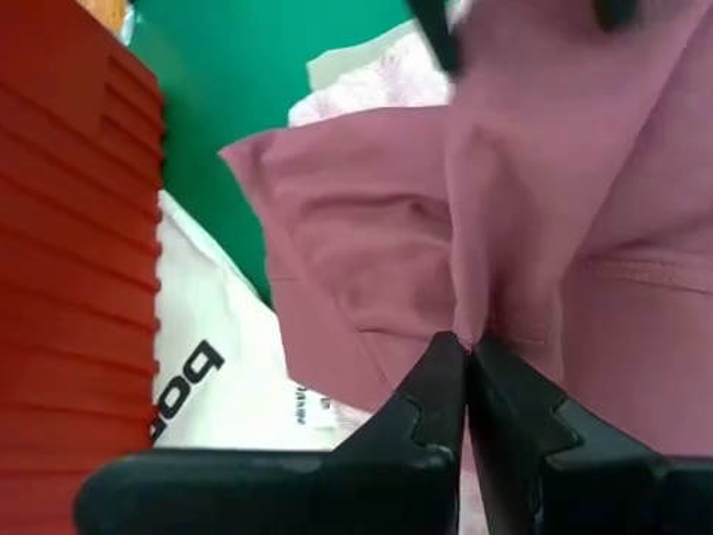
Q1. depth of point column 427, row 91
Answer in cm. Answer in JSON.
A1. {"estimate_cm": 20.3}

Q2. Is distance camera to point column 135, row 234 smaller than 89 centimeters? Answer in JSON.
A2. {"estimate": true}

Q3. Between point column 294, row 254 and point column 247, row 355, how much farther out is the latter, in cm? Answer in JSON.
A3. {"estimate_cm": 11.6}

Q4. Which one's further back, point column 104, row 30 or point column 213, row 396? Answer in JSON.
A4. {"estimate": "point column 104, row 30"}

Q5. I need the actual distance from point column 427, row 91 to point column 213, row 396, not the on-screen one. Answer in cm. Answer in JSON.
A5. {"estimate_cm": 22.4}

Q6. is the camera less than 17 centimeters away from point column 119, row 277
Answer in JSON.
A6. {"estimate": false}

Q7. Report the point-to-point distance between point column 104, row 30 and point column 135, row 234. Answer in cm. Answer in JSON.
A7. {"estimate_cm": 17.7}

